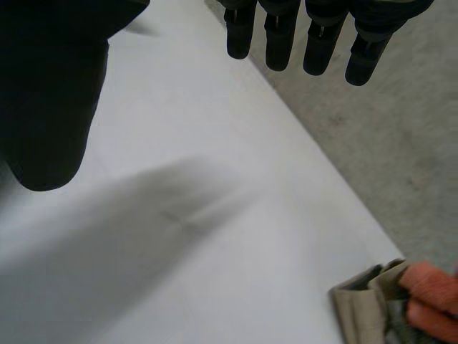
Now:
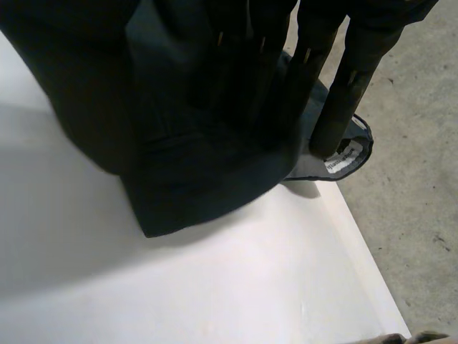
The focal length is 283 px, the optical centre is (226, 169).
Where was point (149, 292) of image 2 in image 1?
[240, 295]
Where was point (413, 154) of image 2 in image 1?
[380, 122]
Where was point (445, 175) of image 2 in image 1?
[406, 134]
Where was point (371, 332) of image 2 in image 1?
[363, 267]
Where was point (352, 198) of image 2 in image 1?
[340, 164]
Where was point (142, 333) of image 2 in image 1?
[244, 313]
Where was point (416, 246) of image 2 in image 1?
[394, 191]
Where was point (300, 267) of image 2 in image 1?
[307, 248]
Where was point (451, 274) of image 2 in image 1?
[422, 205]
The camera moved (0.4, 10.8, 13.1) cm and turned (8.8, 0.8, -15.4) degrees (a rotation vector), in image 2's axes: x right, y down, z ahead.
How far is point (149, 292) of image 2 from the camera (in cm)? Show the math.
Match in image 1: (240, 295)
Lens distortion: small
Corrected for the turn = (240, 295) rotated by (-8.8, -0.8, 15.4) degrees = (194, 349)
Disparity in y = 349 − 292 = 57 px
Pixels from centre = 349 − 169 = 180 px
Depth = (focal length × move down − pixels from centre × move ahead) / disparity = (283 × 10.8 − 180 × 13.1) / 57 = (3056.4 − 2358) / 57 = 698.4 / 57 = 12.3 cm
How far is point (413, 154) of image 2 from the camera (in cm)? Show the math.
Match in image 1: (380, 122)
Lens distortion: small
Corrected for the turn = (380, 122) rotated by (-8.8, -0.8, 15.4) degrees = (376, 207)
Disparity in y = 207 − 154 = 53 px
Pixels from centre = 207 − 169 = 38 px
Depth = (focal length × move down − pixels from centre × move ahead) / disparity = (283 × 10.8 − 38 × 13.1) / 53 = (3056.4 − 497.8) / 53 = 2558.6 / 53 = 48.3 cm
